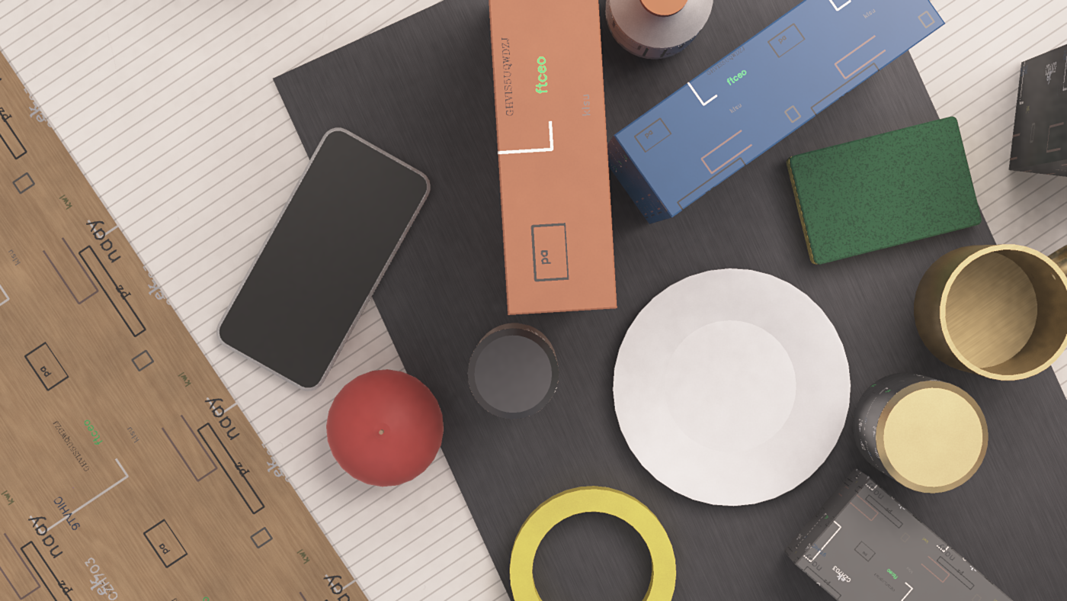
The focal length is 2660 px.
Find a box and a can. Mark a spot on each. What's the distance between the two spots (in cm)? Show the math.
Box: pixel (760, 97), depth ≈ 140.5 cm
Can: pixel (513, 371), depth ≈ 154.7 cm
Offset in the image plane ≈ 19.8 cm
Depth offset = 154.7 - 140.5 = 14.2 cm
Total distance = √(offset in the image plane² + depth offset²) = √(19.8² + 14.2²) = 24.4 cm
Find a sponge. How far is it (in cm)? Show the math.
Location: (883, 191)
Opposite edges: (799, 211), (969, 169)
Size in pixels = √((969 - 799)² + (211 - 169)²) = 175 px
True size ≈ 10.9 cm
Depth = focal length × true size / size in pixels = 2660 × 10.9 / 175 = 165.7 cm
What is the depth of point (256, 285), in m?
1.67
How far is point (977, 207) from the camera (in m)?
1.65
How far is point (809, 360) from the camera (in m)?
1.67
